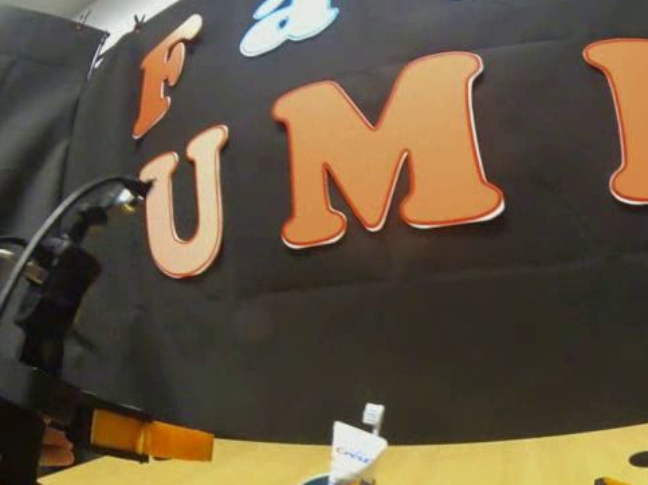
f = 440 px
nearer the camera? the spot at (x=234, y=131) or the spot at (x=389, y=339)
the spot at (x=389, y=339)

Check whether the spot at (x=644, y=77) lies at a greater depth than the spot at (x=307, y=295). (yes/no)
no

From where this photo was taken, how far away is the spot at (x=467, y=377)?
about 576 millimeters

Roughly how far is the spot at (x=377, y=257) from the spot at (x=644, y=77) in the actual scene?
about 513 millimeters

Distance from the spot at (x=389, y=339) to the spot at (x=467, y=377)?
about 136 millimeters

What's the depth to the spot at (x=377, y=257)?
about 649 millimeters

